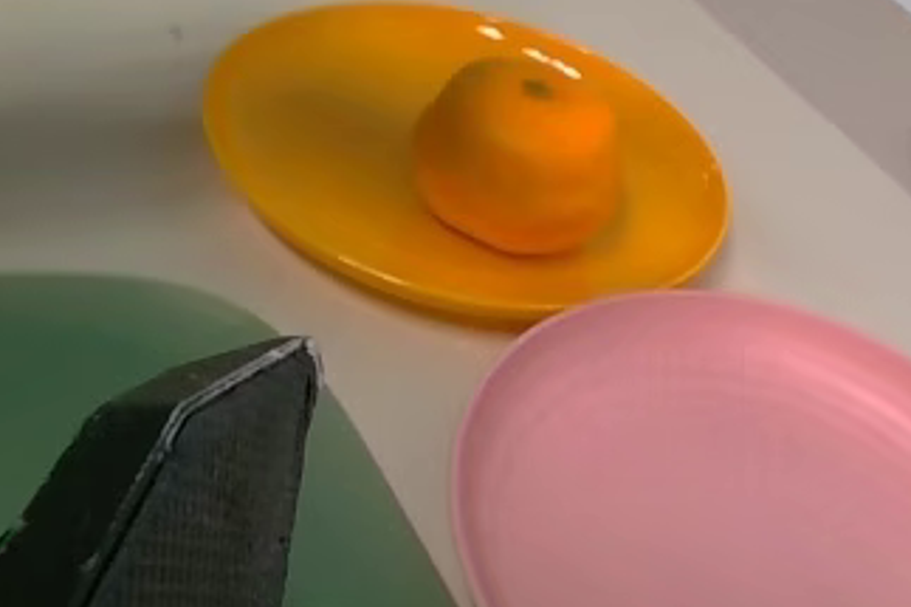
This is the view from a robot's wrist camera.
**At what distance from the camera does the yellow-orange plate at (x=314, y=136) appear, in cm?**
41.4 cm

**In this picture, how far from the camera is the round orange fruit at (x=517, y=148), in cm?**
37.4 cm

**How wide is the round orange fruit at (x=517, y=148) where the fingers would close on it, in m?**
0.074 m

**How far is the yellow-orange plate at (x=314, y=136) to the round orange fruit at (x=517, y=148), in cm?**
8.8 cm

